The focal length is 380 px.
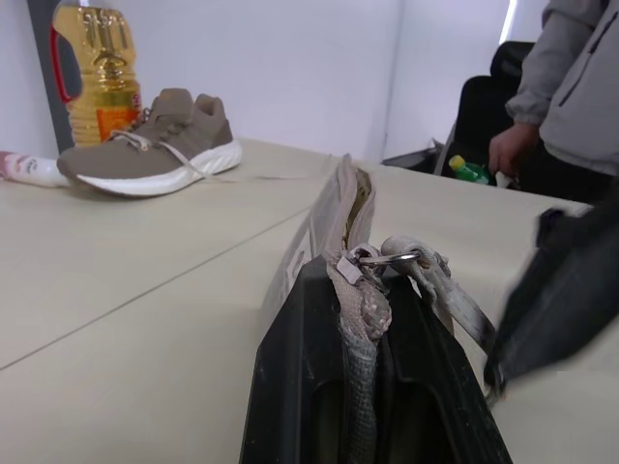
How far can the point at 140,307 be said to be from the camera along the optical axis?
10.60 inches

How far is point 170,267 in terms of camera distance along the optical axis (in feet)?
1.06

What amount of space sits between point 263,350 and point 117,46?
1.930ft

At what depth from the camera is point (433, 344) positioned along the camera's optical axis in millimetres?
62

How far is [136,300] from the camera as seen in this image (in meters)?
0.28

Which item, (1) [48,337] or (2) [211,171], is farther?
(2) [211,171]

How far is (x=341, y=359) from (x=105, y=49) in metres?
0.59

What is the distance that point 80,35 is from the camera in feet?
1.62

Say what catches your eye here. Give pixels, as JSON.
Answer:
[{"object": "grid pouch", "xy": [330, 226]}, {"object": "zipper cord", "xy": [441, 286]}]

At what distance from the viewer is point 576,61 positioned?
2.574ft

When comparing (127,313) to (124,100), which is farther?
(124,100)

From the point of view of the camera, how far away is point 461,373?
5.9cm

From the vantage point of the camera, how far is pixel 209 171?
0.55 m

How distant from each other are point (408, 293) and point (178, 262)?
29.0cm

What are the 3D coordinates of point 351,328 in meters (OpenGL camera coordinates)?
(0.007, -0.015, -0.064)

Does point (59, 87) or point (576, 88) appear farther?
point (576, 88)

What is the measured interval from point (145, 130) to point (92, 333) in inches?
13.11

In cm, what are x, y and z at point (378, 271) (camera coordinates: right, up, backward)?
(1.4, -0.7, -7.6)
